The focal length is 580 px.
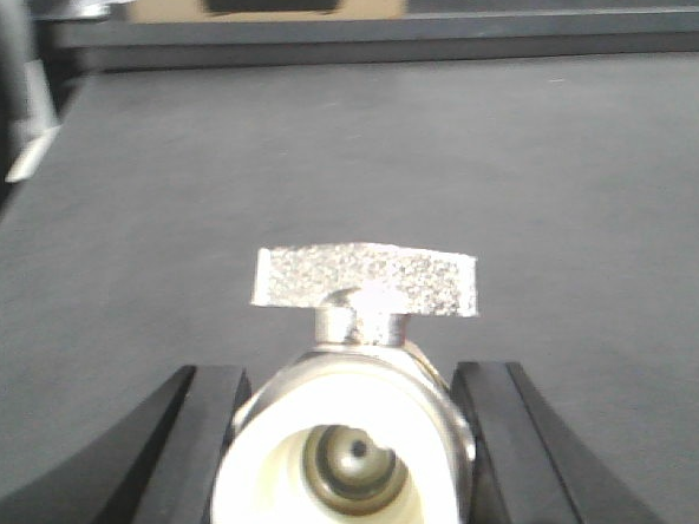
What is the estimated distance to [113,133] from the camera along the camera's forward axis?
31.91 inches

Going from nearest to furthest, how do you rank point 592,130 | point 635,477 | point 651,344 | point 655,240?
point 635,477 → point 651,344 → point 655,240 → point 592,130

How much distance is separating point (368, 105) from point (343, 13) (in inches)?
10.57

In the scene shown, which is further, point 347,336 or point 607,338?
point 607,338

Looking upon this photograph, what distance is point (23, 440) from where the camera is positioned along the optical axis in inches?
16.62

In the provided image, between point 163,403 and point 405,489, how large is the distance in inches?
1.78

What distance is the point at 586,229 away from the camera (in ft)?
2.141

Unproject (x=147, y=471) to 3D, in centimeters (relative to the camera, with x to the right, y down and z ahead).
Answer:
(-3.0, 3.0, 8.7)

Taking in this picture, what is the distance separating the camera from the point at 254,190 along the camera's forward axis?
0.701 metres

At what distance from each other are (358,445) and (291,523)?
0.020 meters

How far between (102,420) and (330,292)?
372 mm

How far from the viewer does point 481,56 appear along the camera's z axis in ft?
3.509

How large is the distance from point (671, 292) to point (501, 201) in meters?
0.206

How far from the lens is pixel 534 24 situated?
107.6 centimetres

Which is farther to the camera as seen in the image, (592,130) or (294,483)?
(592,130)

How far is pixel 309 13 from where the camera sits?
104.7 centimetres

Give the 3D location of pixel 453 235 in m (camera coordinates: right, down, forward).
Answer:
(0.116, -0.030, 0.650)

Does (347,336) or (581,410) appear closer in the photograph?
(347,336)

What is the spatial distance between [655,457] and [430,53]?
0.809m

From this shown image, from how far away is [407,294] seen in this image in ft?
0.408

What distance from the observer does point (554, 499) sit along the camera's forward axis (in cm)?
8.1

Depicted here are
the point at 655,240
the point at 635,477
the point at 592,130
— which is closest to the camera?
the point at 635,477

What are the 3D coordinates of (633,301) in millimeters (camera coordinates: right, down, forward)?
(266, 37, 557)
